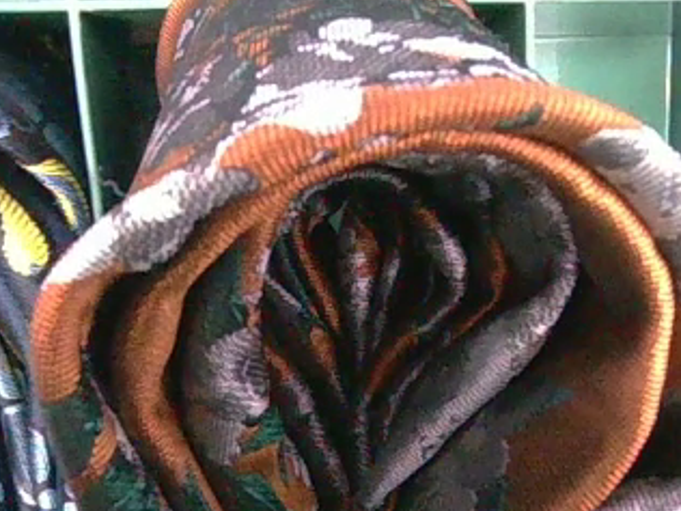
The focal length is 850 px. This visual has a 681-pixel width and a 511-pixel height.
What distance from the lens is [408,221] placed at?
0.084 metres

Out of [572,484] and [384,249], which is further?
[384,249]

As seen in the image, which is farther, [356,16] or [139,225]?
[356,16]

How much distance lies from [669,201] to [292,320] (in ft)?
0.120

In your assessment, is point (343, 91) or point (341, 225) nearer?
point (343, 91)

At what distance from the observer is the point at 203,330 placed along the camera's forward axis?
0.225ft

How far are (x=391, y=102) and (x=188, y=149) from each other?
0.051ft

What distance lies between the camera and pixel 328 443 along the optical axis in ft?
0.271

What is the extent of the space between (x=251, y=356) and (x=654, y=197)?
0.115ft

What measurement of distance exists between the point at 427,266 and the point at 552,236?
1.5 centimetres

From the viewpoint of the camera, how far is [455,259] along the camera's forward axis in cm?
8.2

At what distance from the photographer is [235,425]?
71 mm

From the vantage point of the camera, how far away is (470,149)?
63 mm

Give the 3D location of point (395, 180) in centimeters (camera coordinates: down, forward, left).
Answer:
(-0.7, 8.3, -0.5)

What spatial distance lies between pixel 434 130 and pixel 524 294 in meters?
0.023

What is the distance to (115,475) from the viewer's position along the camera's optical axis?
65 millimetres

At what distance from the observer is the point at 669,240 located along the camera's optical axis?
65mm

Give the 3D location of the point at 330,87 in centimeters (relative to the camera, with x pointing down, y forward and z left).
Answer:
(-1.2, 6.2, 0.1)

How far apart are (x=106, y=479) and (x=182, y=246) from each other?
1.9cm

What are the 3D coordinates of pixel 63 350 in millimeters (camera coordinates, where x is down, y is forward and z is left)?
(7, 61, 20)

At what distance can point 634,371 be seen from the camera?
68mm
